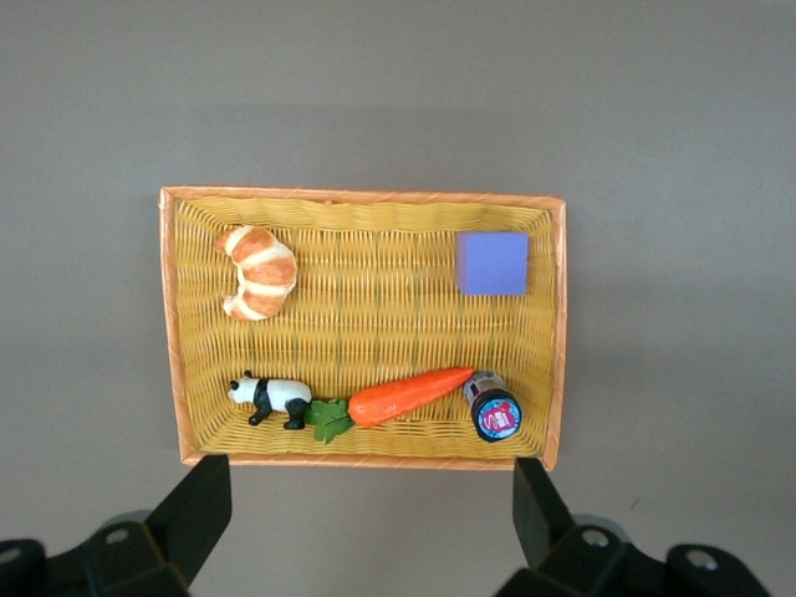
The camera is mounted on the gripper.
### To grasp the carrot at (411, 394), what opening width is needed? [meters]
0.034 m wide.

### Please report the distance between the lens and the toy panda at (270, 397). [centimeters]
Roughly 51.9 cm from the viewpoint.

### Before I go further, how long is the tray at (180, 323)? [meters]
Estimated 0.396 m.

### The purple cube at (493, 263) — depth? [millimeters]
Roughly 471 mm from the viewpoint.

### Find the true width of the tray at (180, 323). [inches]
10.9 in, roughly.

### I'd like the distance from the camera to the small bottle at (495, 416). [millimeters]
The camera is 470 mm from the small bottle at (495, 416).

